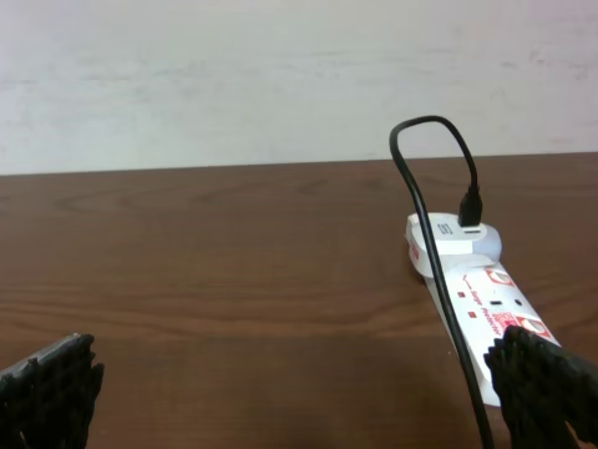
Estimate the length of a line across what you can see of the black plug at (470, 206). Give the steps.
Physical size ~ 3.3 cm
Edges: (470, 186), (470, 226)
Size in pixels = 226 - 186 = 40 px
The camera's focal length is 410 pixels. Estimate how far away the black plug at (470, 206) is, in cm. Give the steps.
Distance from the camera = focal length * physical size / size in pixels = 410 * 3.3 / 40 = 33.8 cm
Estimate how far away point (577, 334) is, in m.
0.304
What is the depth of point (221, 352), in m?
0.312
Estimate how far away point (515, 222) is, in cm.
44.3
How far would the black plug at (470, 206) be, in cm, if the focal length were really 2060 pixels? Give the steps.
Distance from the camera = focal length * physical size / size in pixels = 2060 * 3.3 / 40 = 169.9 cm
